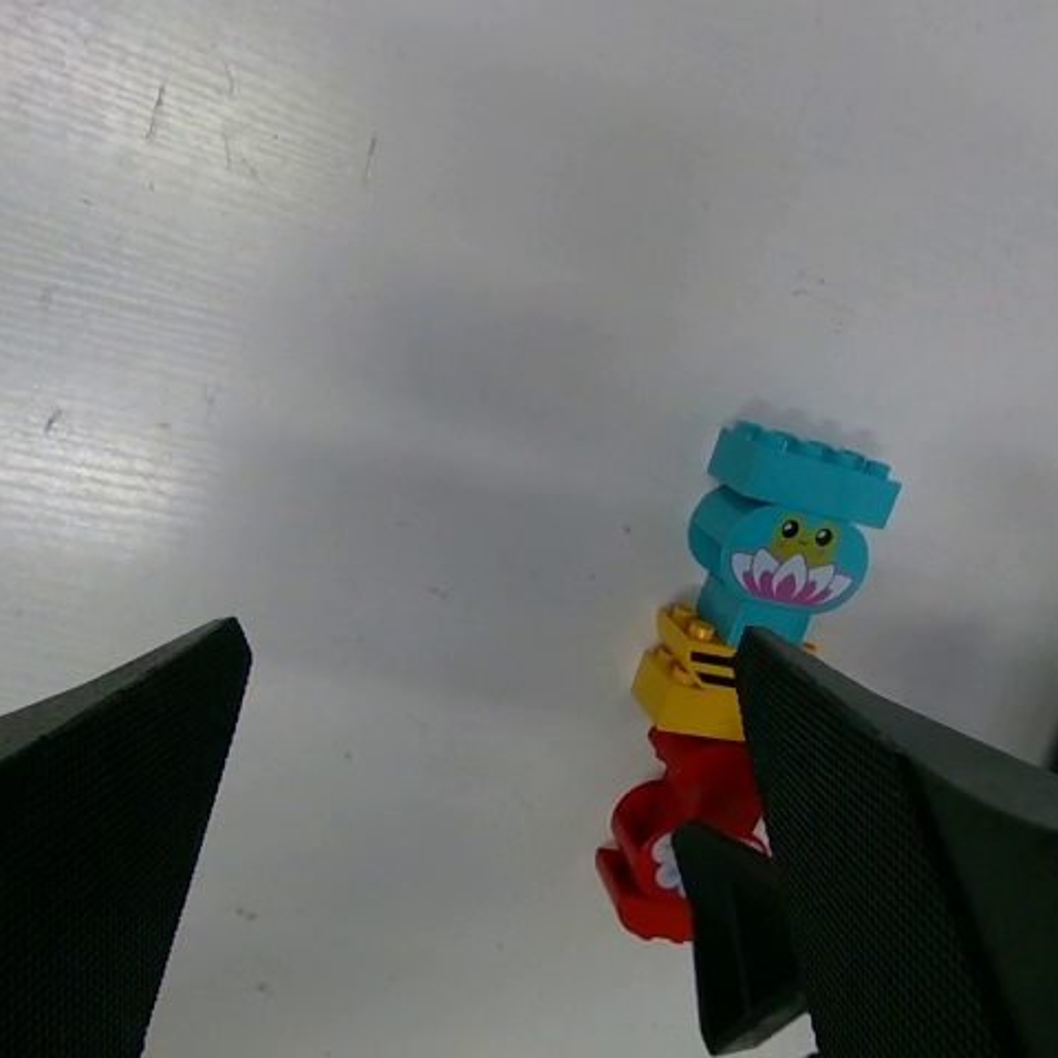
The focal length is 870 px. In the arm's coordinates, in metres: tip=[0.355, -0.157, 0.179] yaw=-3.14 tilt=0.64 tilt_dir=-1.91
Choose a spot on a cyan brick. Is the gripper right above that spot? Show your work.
Cyan brick: pixel (787, 519)
Where the gripper would land: (396, 453)
Error right in the picture ≈ 0.138 m
Error up in the picture ≈ -0.022 m
Picture right, in the arm's axes = (cos(yaw), sin(yaw)) = (cos(-3.14), sin(-3.14)) = (-1.000, -0.002)
Picture up, in the arm's axes = (-sin(yaw), cos(yaw)) = (0.002, -1.000)
Move = error right × picture right + error up × picture up = 0.138 × (-1.000, -0.002) + (-0.022) × (0.002, -1.000) = (-0.138, 0.022) m
Target = tip + move = (0.355, -0.157) + (-0.138, 0.022) = (0.217, -0.135) m
Distance to move = √((-0.138)² + 0.022²) = 0.140 m
Lined up (within 0.02 m)? 0.140 ≥ 0.02, so no
